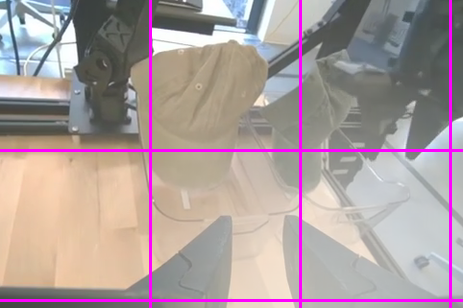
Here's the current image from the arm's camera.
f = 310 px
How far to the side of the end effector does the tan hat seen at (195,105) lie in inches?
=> Maybe 2.0 in to the left.
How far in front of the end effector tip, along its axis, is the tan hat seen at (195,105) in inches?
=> About 12.3 in along the axis.
